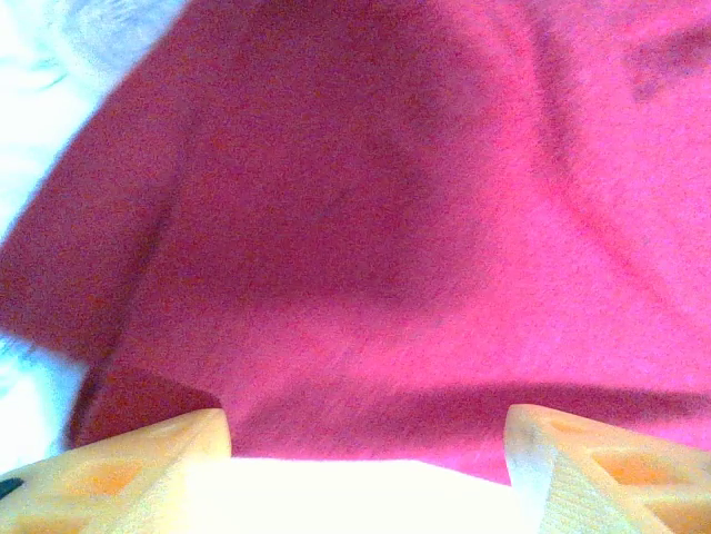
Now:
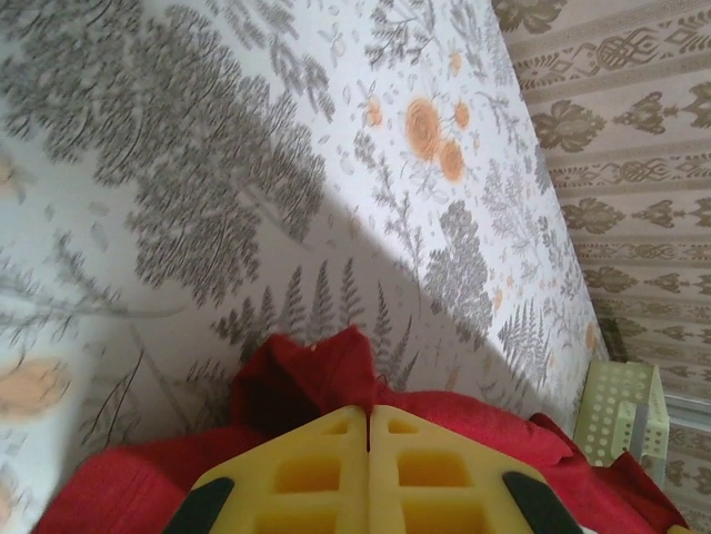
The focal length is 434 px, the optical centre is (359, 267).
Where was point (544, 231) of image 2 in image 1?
out of view
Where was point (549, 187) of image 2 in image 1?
out of view
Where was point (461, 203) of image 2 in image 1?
out of view
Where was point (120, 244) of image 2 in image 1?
out of view
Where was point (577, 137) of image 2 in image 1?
out of view
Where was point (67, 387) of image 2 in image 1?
out of view
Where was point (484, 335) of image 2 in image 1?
out of view
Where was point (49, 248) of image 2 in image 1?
out of view
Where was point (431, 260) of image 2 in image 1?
out of view
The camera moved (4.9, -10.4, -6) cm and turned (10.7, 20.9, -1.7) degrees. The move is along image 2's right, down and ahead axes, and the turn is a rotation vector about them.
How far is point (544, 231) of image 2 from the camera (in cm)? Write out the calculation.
Match in image 1: out of view, so can't triangulate
Depth ≈ 47.4 cm
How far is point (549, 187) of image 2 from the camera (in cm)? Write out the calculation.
Match in image 1: out of view, so can't triangulate
Depth ≈ 47.8 cm
